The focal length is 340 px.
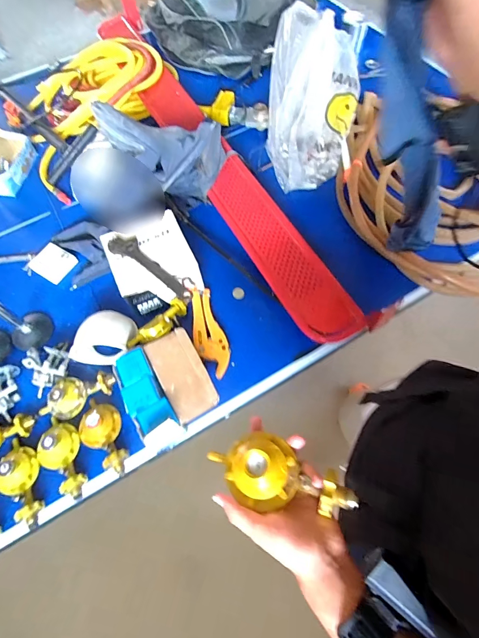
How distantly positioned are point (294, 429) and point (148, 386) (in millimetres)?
996

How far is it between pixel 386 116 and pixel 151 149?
57.2cm

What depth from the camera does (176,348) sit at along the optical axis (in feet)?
2.35

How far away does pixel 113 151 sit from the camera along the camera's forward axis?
0.91m

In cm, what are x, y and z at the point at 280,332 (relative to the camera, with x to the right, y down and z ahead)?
(9.9, 3.4, 83.4)

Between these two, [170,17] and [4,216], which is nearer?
[4,216]

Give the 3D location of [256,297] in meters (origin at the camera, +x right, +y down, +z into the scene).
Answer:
(0.043, -0.053, 0.857)

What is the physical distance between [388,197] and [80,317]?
0.88m

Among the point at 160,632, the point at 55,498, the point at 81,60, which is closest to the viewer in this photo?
the point at 55,498

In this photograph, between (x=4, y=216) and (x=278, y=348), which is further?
(x=4, y=216)

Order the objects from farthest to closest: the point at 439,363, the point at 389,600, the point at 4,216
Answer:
1. the point at 4,216
2. the point at 439,363
3. the point at 389,600

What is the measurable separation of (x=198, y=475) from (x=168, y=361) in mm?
1548

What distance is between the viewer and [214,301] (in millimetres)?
840

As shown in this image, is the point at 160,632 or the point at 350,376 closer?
the point at 350,376

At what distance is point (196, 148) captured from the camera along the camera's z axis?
0.88m

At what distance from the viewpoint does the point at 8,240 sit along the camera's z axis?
99.3 cm

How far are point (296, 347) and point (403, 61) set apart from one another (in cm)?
56.1

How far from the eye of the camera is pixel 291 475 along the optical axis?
387 millimetres

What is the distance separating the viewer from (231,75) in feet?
4.24

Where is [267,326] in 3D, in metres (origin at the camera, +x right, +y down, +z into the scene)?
(0.068, 0.019, 0.838)

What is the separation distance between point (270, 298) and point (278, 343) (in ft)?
0.39

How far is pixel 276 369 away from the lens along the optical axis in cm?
78.5

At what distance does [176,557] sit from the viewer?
178.5cm
